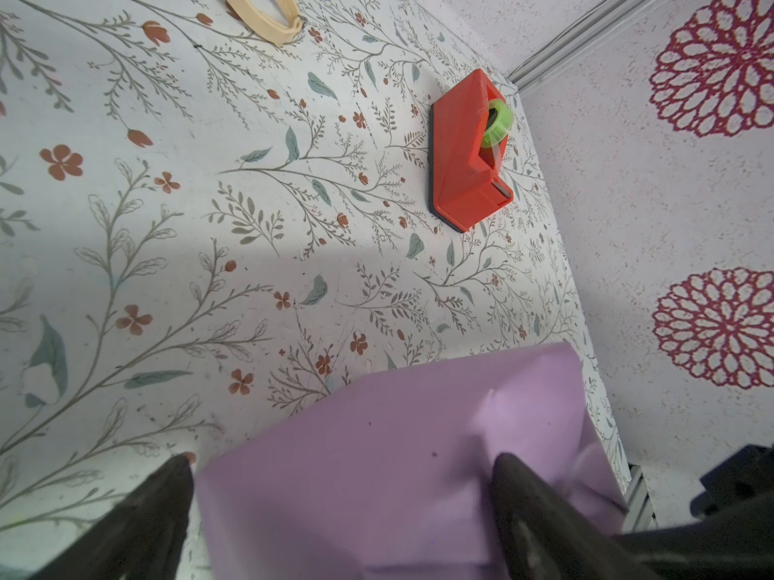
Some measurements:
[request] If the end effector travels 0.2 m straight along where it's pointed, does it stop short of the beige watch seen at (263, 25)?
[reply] yes
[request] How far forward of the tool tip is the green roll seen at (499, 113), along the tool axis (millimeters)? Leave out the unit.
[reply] 316
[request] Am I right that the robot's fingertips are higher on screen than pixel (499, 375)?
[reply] no
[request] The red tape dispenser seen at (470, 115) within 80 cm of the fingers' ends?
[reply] yes
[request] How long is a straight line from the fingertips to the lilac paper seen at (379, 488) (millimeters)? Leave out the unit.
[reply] 17
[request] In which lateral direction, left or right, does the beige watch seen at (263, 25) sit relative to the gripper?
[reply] left
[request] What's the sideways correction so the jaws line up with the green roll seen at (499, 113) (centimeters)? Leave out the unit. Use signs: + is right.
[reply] +16.7
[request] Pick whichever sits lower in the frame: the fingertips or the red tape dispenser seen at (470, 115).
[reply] the fingertips
